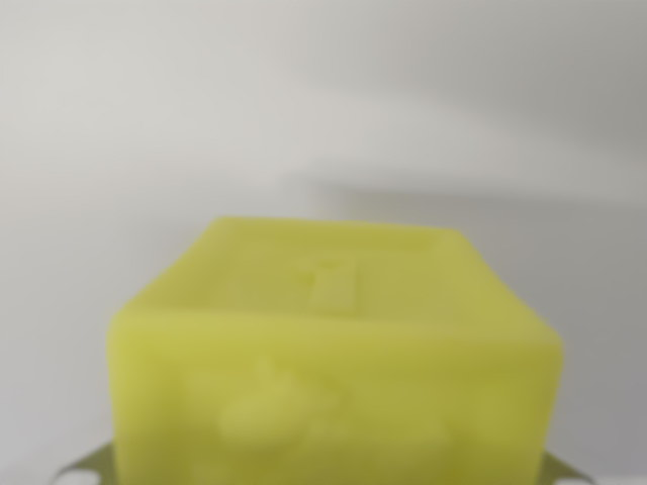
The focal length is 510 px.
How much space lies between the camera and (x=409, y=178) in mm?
144

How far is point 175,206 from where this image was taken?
14.7 cm

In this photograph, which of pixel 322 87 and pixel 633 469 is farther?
pixel 633 469

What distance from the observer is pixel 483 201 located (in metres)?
0.146

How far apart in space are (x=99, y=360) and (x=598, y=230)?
155mm

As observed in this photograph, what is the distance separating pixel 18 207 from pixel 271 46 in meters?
0.085

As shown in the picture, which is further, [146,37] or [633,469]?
[633,469]

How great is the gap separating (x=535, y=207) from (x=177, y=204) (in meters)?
0.102

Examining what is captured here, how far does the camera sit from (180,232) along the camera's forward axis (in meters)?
0.149

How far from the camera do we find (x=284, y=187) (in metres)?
0.145

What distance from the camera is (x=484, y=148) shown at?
0.465 ft

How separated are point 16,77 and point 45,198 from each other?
0.033 metres

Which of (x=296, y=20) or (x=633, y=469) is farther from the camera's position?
(x=633, y=469)

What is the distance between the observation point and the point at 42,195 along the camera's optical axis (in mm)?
146

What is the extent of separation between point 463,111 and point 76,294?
0.408ft

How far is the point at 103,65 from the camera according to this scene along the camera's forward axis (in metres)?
0.136

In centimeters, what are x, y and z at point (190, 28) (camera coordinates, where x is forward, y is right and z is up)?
(13.3, -3.6, 5.6)

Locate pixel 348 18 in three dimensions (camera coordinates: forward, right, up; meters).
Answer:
(0.132, 0.004, 0.058)

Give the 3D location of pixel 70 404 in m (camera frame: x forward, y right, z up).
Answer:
(0.165, -0.084, -0.052)

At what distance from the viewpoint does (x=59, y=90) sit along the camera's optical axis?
138 mm
